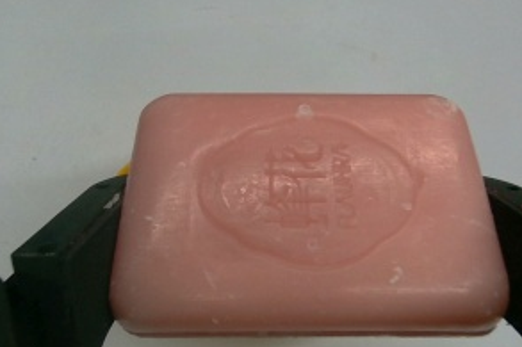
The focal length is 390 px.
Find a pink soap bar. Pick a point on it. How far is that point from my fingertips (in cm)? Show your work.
Where the fingertips would meet: at (295, 198), depth ≈ 11.4 cm
Pink soap bar: at (309, 217), depth ≈ 7.5 cm
Ahead = object depth − fingertip depth = 7.5 − 11.4 = -3.9 cm
Right of the fingertips ≈ 0.0 cm
Down from the fingertips ≈ 0.1 cm
Total distance = √(ahead² + right² + down²) = √((-3.9)² + 0.0² + 0.1²) = 3.9 cm
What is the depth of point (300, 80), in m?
0.269
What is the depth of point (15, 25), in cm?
26.7
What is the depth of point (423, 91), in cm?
27.7
